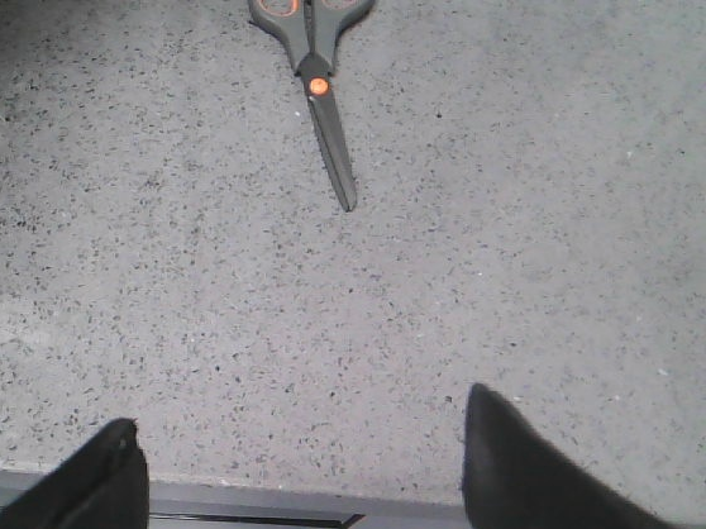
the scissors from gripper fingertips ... 32 centimeters
